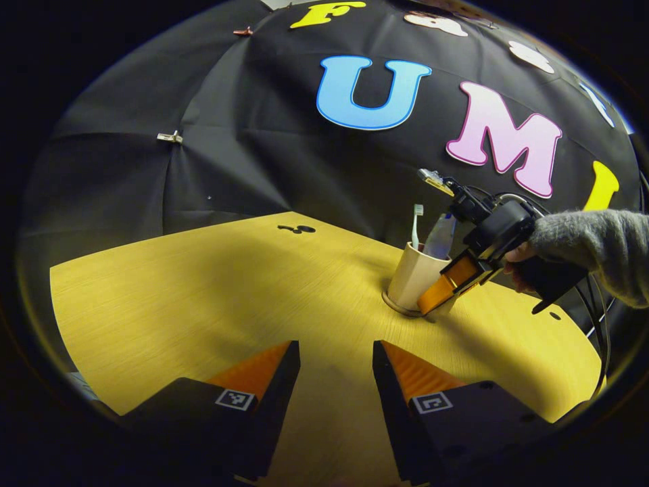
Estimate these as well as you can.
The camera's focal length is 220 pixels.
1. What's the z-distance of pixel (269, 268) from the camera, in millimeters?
355
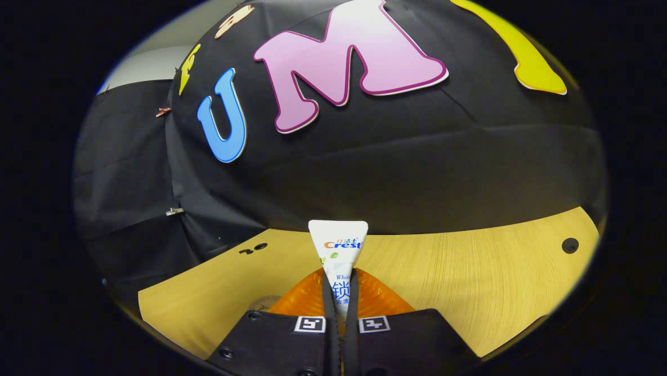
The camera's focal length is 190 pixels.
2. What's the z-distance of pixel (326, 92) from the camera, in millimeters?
300
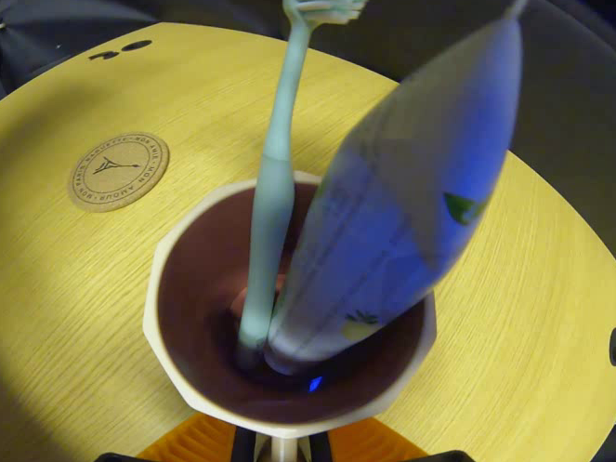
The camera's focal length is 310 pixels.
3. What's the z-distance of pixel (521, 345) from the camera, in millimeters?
174
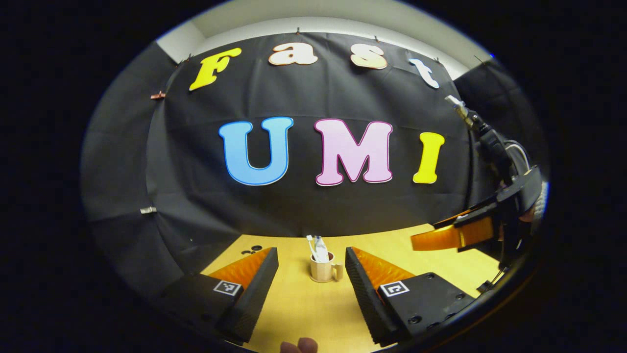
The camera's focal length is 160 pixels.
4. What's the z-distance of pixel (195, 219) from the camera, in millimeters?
596
